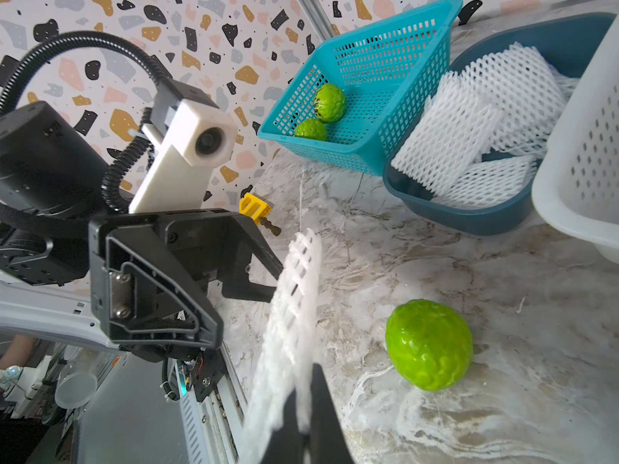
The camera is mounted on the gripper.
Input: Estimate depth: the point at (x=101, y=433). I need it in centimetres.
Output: It's 60.3 cm away.
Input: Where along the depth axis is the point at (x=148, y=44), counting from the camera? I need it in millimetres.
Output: The camera is 572 mm from the point at (x=148, y=44).
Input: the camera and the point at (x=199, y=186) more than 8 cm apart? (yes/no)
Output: yes
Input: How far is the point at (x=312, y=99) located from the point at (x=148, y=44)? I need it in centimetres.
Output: It comes to 38.2 cm.
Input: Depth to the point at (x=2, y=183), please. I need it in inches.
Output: Roughly 6.4 in from the viewpoint.
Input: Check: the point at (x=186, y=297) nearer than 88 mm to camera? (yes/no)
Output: no
